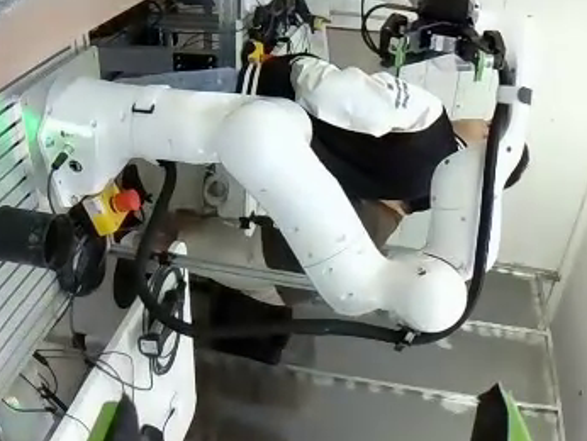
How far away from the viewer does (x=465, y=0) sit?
2.363 feet

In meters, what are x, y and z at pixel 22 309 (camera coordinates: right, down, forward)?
(-0.433, 0.140, 0.912)

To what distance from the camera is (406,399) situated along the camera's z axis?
3203 millimetres

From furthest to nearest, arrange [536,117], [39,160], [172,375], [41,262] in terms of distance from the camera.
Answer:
[536,117] > [172,375] > [39,160] > [41,262]

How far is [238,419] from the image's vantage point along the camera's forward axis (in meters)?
3.047

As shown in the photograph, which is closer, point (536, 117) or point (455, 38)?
point (455, 38)

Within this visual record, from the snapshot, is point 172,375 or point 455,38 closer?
point 455,38

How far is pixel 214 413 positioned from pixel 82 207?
2.276 metres

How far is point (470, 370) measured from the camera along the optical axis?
3384 millimetres

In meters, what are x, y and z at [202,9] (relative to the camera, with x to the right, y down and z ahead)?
(-0.414, -0.982, 2.719)

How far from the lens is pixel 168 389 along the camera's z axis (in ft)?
4.450

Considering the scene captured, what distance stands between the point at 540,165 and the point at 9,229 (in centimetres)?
349.3

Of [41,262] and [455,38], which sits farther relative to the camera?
[41,262]

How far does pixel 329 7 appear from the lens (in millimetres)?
2781

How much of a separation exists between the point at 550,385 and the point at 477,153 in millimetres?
2912

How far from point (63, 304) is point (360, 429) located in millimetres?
2329

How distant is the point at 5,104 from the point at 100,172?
19.2 centimetres

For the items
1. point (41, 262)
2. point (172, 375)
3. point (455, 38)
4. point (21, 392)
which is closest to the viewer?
point (455, 38)

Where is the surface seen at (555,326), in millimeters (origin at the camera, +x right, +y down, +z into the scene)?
(1744, 686, 3787)

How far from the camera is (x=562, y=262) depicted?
398.3 centimetres

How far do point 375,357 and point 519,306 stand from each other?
1136 millimetres

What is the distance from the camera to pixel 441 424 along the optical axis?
3080 millimetres

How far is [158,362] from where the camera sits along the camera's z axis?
4.062ft
